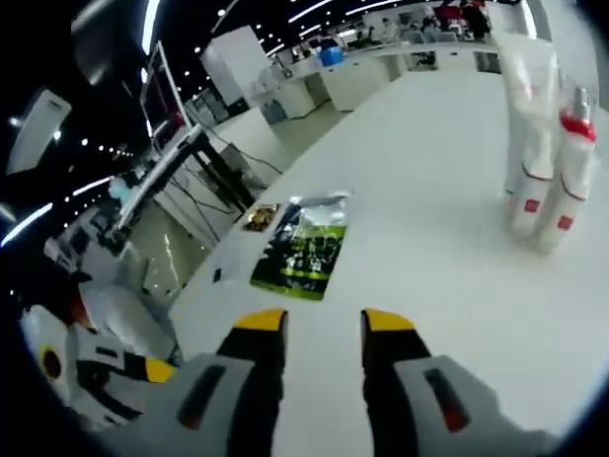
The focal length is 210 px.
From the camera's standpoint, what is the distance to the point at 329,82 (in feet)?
7.757

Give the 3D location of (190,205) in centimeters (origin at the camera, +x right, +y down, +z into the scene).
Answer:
(-97.5, -18.0, 155.8)

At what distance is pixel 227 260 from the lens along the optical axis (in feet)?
1.056

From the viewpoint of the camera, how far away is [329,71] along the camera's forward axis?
2212mm

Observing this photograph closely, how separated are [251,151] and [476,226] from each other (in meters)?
1.864

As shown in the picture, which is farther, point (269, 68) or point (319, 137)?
point (269, 68)

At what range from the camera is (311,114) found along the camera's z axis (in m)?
3.264

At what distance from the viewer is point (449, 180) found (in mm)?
210

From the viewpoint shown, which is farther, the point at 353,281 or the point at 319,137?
the point at 319,137

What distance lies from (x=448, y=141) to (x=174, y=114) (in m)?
0.543

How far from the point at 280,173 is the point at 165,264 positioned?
6.360 ft

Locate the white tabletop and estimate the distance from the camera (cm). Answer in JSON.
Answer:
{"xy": [436, 284], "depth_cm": 15.1}

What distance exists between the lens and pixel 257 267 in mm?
275

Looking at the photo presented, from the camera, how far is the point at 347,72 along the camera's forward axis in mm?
2078

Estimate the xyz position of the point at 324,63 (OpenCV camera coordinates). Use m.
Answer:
(0.225, -2.327, 2.240)

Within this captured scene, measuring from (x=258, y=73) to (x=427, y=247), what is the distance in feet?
15.984

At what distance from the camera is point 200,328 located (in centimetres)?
25.2

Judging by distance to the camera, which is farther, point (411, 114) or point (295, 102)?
point (295, 102)
